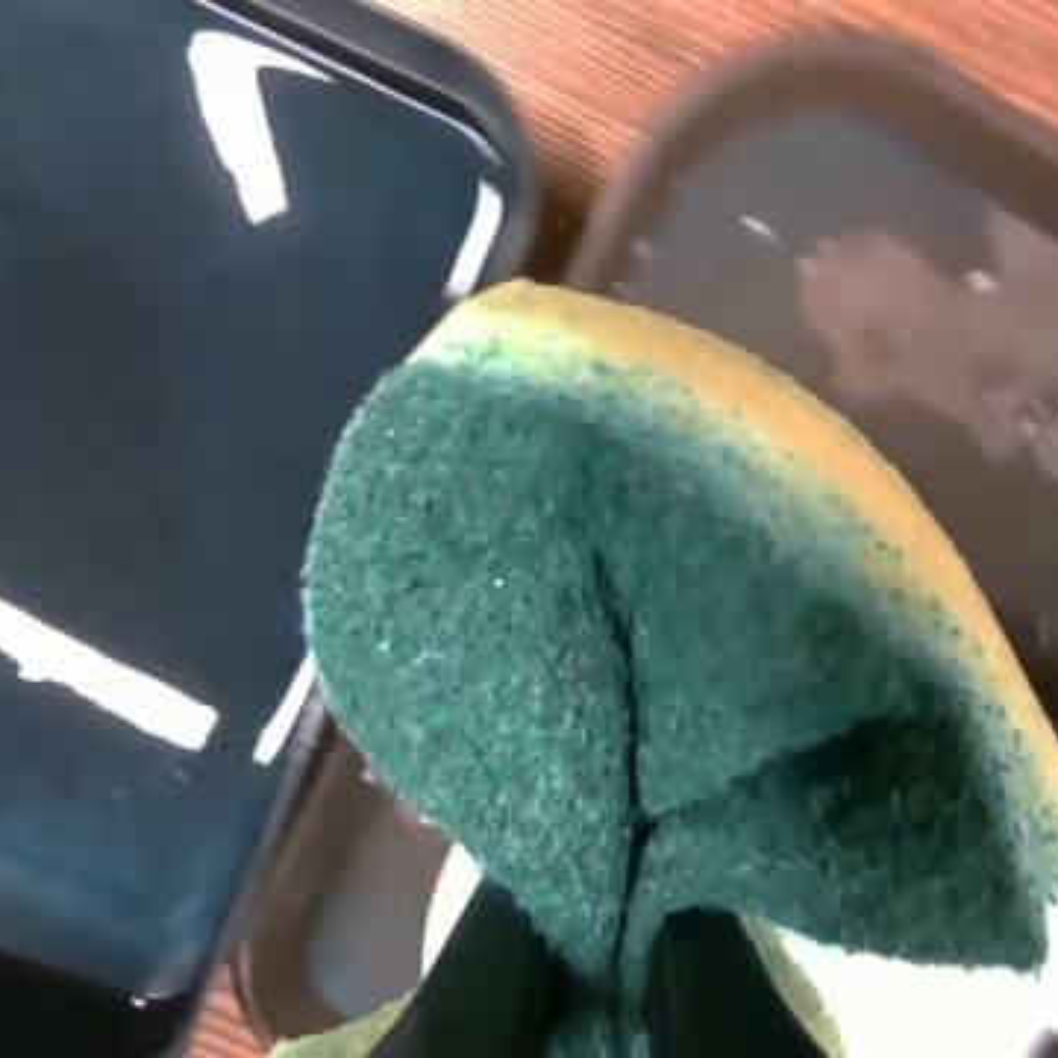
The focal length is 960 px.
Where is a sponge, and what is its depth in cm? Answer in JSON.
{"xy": [674, 677], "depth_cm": 7.6}
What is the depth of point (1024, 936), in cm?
7.7
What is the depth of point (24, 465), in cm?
22.7
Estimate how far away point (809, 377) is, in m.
0.223
